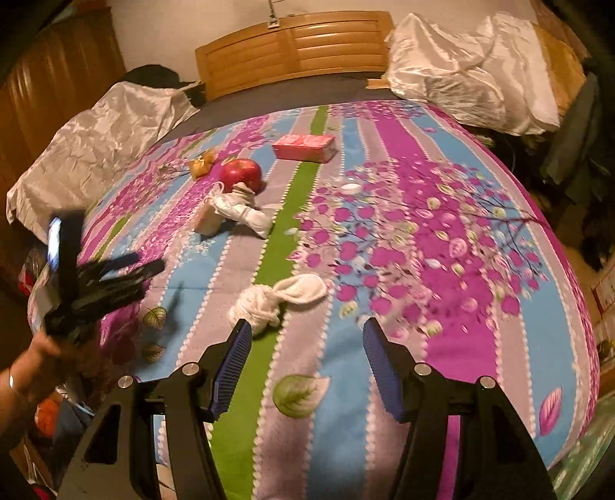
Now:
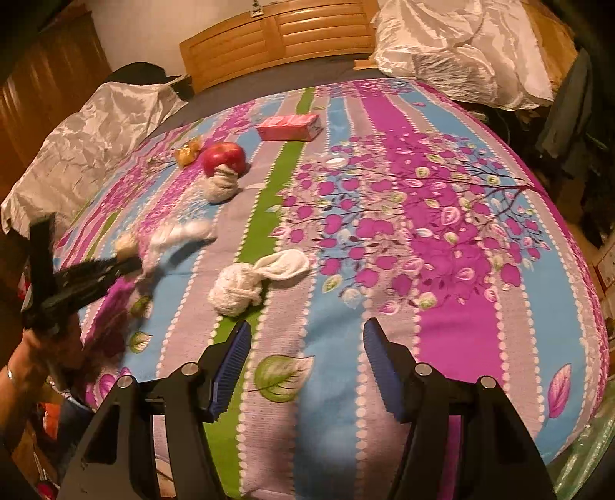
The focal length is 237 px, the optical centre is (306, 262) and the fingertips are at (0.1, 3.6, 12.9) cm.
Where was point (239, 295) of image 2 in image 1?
[259, 317]
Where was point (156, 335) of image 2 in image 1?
[170, 348]
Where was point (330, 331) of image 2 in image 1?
[345, 354]
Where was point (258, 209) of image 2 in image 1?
[275, 230]
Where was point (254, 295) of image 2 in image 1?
[274, 317]
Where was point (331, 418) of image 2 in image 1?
[344, 433]
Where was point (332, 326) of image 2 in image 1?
[347, 349]
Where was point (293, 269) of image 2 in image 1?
[311, 294]
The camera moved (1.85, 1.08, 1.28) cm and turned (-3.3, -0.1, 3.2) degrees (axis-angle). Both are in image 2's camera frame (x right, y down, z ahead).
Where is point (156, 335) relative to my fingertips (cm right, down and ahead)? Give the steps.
Match in image 1: (170, 348)
Lens distortion: too large to triangulate
Depth by eye ~ 21.4 cm
Right of the camera ~ -16.6 cm
Down from the camera ~ 8.1 cm
Offset = (right, down, depth) - fingertips = (-16.6, 8.1, 21.4) - (0.1, 3.6, 12.9) = (-16.7, 4.5, 8.5) cm
Between the fingers? no
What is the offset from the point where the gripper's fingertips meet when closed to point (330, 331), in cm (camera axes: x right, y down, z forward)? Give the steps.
Match in image 1: (345, 354)
Lens distortion: too large to triangulate
Depth by eye ~ 18.1 cm
Right of the camera = (x - centre x) * depth / focal length = (330 - 306) * 18.1 / 237 = 1.8 cm
Down from the camera = (y - centre y) * depth / focal length = (331 - 262) * 18.1 / 237 = 5.3 cm
Offset = (right, down, depth) - fingertips = (1.8, 5.3, 18.1) - (0.1, 3.6, 12.9) = (1.7, 1.7, 5.2) cm
Between the fingers? no
